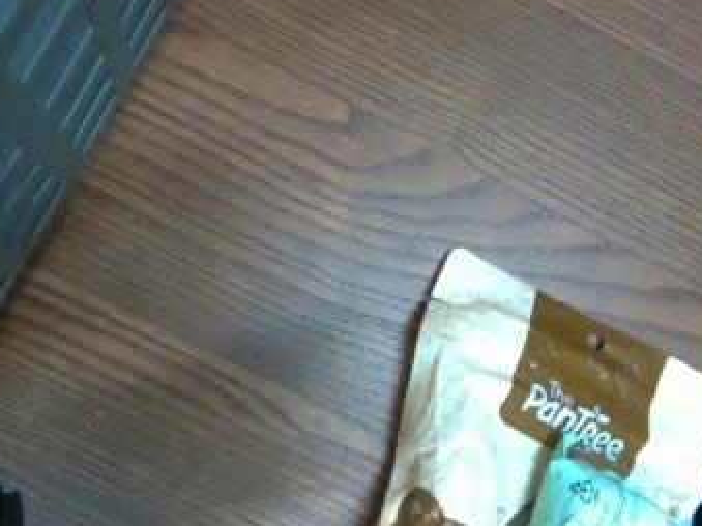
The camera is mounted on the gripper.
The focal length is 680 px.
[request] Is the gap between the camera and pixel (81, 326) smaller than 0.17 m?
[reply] no
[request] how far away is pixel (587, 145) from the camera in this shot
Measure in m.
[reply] 0.315 m.
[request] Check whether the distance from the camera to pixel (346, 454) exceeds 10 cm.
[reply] yes
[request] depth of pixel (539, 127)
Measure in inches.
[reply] About 12.3 in from the camera.
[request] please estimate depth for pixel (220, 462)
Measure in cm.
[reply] Close to 28.0 cm.
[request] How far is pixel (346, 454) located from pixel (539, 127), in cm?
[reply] Roughly 17.1 cm.
